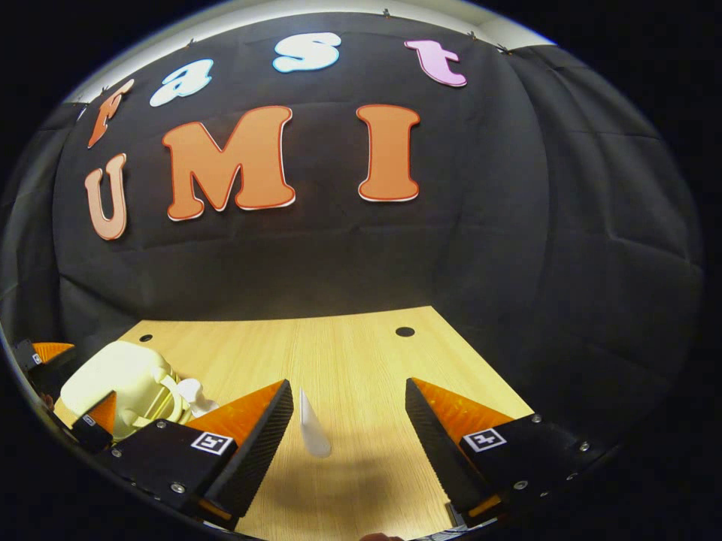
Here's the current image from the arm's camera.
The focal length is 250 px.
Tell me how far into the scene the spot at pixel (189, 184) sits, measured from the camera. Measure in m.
0.476m
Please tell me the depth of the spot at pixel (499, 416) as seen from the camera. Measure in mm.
83mm
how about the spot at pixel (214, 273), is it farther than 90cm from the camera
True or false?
False
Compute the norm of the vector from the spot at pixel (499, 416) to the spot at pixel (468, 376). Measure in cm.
42.6cm
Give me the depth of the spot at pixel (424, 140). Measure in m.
0.556m
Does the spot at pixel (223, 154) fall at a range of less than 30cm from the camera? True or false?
False
